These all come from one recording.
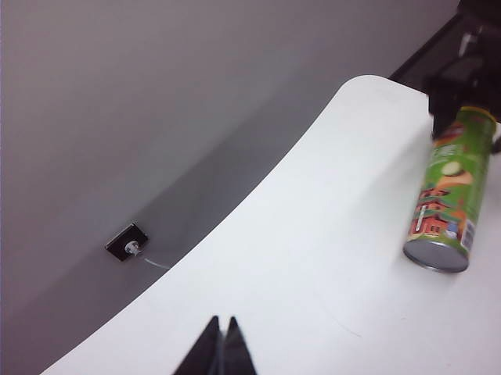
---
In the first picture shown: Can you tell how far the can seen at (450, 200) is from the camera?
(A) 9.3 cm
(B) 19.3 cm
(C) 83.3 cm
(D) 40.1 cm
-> (D) 40.1 cm
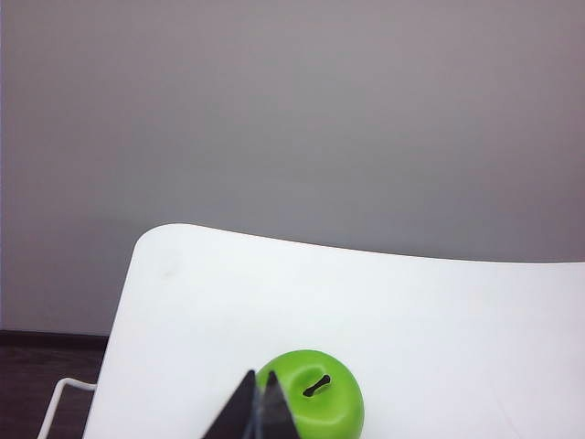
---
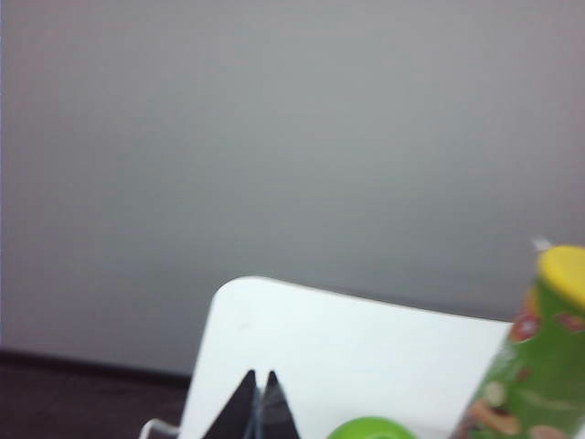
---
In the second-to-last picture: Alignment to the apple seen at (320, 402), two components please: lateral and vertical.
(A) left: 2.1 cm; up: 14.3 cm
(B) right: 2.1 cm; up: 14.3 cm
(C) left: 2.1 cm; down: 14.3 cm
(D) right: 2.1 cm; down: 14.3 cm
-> (D) right: 2.1 cm; down: 14.3 cm
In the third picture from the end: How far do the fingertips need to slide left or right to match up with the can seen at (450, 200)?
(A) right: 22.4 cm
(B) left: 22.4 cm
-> (A) right: 22.4 cm
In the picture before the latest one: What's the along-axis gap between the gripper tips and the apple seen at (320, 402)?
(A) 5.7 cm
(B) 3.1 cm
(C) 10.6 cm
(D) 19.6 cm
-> (C) 10.6 cm
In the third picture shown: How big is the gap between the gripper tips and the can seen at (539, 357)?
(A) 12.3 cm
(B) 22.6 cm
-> (B) 22.6 cm
